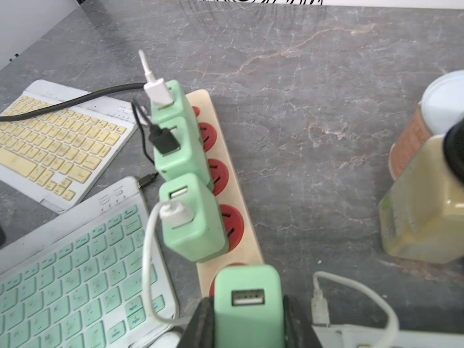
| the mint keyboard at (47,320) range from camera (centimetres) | 18.4 |
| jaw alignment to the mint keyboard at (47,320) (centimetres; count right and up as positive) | -16.7, -9.0 |
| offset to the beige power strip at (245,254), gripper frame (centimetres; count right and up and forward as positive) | -0.3, -2.6, +5.7 |
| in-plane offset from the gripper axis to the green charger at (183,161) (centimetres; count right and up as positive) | -4.3, +3.5 |
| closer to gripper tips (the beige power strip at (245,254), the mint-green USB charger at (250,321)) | mint-green USB charger |
